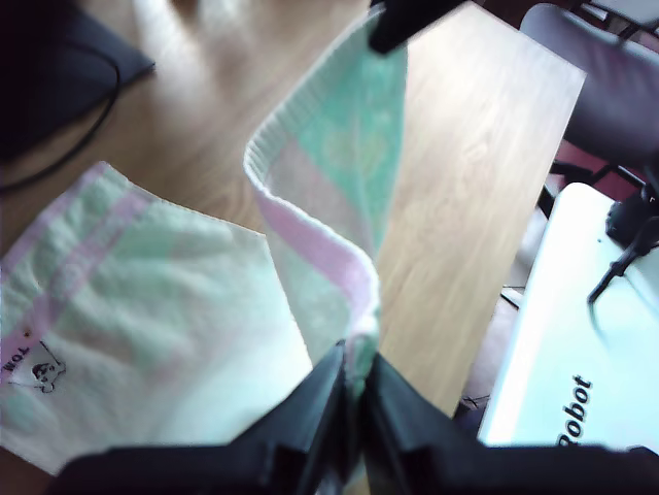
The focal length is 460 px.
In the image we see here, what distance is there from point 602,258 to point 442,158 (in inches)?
8.54

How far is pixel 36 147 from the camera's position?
0.421m

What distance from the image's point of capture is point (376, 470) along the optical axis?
98 mm

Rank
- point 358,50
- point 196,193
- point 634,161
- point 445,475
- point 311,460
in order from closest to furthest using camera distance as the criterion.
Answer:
point 445,475 → point 311,460 → point 358,50 → point 196,193 → point 634,161

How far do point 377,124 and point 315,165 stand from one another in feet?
0.127

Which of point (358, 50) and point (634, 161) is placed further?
point (634, 161)

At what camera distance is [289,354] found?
396mm

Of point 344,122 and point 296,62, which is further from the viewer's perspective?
point 296,62

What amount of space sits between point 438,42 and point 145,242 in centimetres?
48.6

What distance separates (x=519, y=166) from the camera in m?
0.582

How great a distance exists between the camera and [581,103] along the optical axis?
113.7 centimetres

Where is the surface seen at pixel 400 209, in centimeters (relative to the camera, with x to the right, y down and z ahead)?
(6.9, -4.7, 50.3)

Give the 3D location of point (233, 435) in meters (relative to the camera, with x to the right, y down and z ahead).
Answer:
(-0.079, 0.139, 0.356)

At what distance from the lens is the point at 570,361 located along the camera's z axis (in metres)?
0.462

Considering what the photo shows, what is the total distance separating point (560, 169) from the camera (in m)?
1.472

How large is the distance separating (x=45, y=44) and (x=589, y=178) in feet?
4.874

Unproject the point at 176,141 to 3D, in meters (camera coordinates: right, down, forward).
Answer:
(-0.159, -0.111, 0.465)

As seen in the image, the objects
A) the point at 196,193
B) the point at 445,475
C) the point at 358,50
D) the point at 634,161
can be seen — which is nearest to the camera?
the point at 445,475

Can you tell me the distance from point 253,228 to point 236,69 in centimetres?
20.7

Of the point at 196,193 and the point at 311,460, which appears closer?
the point at 311,460

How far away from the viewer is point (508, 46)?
27.32 inches

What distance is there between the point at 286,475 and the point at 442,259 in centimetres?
44.2

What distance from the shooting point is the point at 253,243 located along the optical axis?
0.436m
